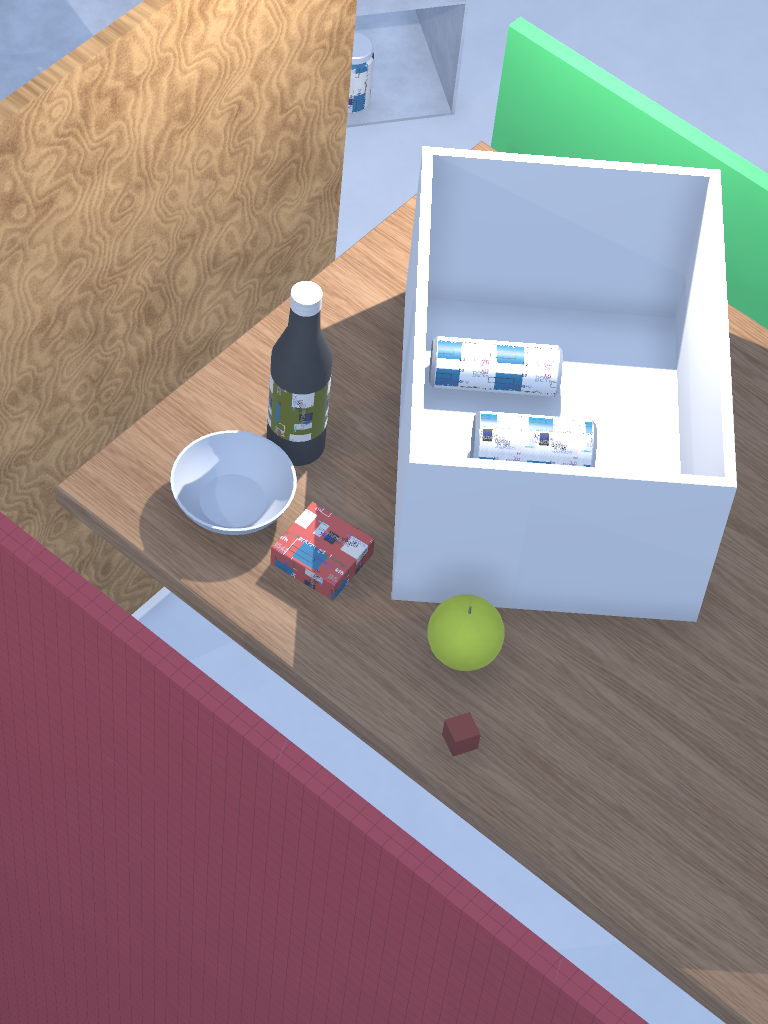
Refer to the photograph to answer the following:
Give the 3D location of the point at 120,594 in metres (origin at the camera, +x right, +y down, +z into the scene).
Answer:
(-0.341, 0.107, 3.353)

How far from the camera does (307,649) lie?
2.488 m

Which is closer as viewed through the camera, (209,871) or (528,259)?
(209,871)

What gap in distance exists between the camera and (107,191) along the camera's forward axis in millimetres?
2737

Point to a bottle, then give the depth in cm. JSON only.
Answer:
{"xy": [300, 379], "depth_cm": 250.8}

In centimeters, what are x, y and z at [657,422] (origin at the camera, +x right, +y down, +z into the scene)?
(28.3, -9.3, 268.2)

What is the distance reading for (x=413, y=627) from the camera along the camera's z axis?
2.512m

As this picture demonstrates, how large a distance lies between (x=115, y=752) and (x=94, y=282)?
947 millimetres

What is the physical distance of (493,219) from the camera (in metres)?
2.657

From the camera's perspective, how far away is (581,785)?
2.421 meters

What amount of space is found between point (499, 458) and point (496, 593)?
0.146m

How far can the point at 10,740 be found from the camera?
213.2 centimetres

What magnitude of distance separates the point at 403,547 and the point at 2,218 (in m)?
0.540

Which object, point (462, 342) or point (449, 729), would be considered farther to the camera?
point (462, 342)

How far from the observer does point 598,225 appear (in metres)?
2.658

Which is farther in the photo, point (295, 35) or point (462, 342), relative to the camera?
point (295, 35)

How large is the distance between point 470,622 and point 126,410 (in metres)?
0.768

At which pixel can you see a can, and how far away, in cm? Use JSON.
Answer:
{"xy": [534, 439], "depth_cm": 257.6}

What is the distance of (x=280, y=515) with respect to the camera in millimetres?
2536
